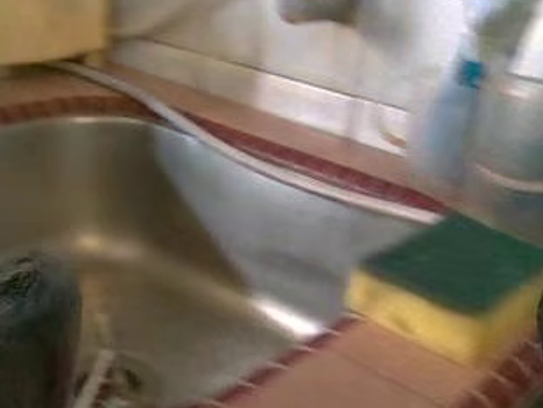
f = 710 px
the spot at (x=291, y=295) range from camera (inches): 22.8
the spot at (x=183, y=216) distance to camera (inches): 25.3
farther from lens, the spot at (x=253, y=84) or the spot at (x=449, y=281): spot at (x=253, y=84)
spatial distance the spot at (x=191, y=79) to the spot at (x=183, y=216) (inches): 6.2
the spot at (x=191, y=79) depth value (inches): 28.4
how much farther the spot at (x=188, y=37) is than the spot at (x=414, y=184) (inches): 8.0
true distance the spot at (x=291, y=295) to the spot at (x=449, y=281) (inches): 10.4
